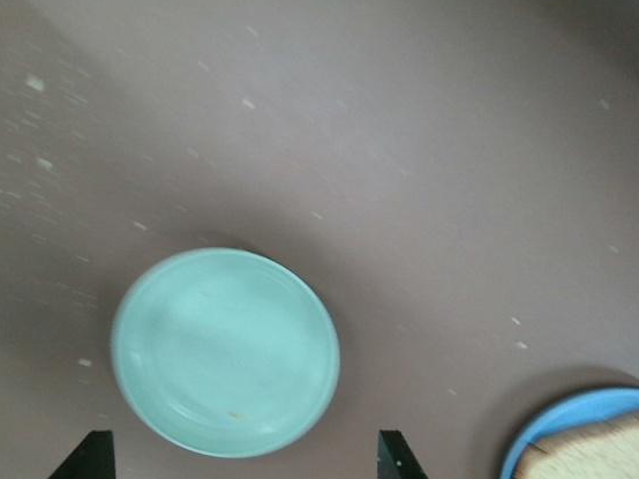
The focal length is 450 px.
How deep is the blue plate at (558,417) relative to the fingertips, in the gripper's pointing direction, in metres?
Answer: 0.245 m
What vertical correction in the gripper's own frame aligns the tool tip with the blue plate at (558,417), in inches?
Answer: down 3.8 in
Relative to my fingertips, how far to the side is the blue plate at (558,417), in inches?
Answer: right 10.8 in
